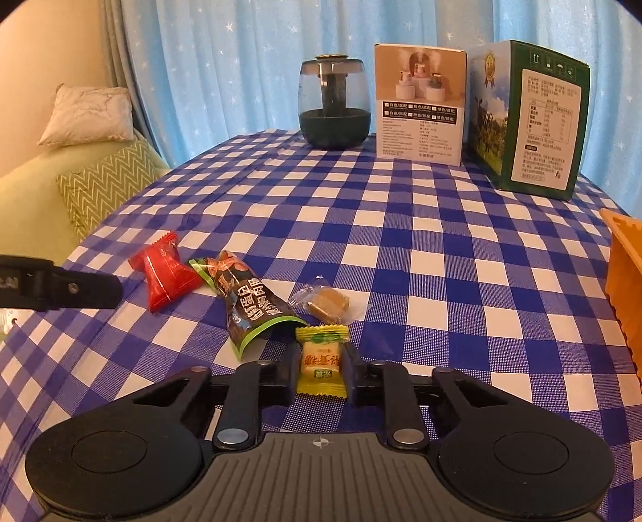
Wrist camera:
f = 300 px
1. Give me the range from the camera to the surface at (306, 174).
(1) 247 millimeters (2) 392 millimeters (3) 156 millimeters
2
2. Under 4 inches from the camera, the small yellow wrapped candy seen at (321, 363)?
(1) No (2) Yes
1
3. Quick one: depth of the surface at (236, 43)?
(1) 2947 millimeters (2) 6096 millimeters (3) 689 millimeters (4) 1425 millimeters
3
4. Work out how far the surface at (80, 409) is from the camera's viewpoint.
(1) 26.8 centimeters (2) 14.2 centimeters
2
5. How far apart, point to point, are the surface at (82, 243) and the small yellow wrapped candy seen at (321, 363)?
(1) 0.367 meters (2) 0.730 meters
1
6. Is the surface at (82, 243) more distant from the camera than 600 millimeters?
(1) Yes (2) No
2
